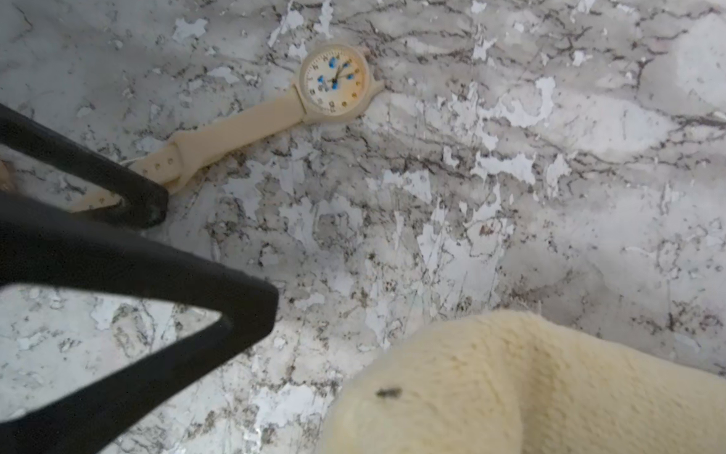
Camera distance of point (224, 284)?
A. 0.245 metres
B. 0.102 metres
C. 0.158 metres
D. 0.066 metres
B

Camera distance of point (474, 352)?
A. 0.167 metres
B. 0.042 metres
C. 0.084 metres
C

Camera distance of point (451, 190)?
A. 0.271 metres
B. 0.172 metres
B

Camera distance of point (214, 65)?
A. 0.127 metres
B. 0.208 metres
B

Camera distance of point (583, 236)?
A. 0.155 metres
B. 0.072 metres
A

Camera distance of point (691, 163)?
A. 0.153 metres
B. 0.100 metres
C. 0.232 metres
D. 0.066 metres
A

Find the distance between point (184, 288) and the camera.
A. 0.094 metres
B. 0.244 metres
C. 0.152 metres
A

